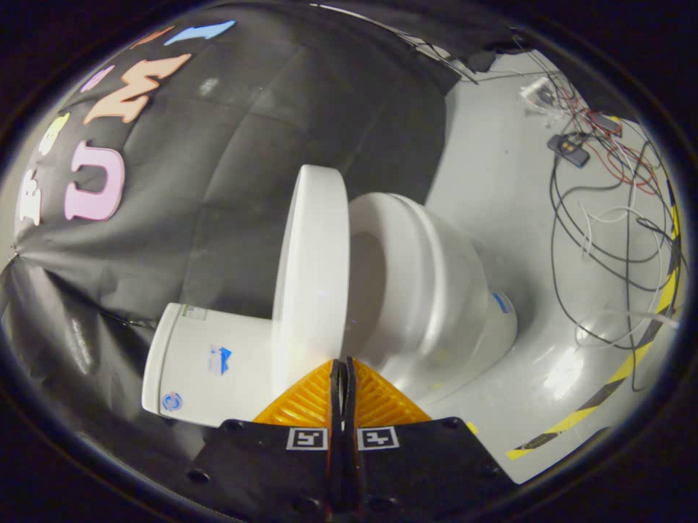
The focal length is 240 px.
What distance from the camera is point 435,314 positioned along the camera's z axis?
0.160 metres

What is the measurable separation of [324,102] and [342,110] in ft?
0.188

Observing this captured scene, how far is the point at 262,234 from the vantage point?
2.029ft

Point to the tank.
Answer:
(206, 364)

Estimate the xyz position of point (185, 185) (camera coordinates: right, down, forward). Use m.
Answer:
(-0.424, -0.233, 0.482)

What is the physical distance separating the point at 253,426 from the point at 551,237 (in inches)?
21.95

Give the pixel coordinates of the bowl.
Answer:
[428,290]

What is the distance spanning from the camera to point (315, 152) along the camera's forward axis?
22.02 inches

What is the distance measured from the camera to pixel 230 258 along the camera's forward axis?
619mm

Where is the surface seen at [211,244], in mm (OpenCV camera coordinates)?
(-382, -58, 583)

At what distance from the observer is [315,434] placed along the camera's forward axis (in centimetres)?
6.0

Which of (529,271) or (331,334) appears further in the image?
(529,271)

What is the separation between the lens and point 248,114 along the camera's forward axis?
451 mm

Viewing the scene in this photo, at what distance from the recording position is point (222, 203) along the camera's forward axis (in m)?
0.540

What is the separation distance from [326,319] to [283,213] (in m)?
0.533

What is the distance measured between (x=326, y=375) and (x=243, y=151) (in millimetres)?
600

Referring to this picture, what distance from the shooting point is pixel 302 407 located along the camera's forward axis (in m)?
0.086

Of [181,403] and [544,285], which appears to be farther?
[544,285]

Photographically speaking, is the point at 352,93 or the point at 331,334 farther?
the point at 352,93
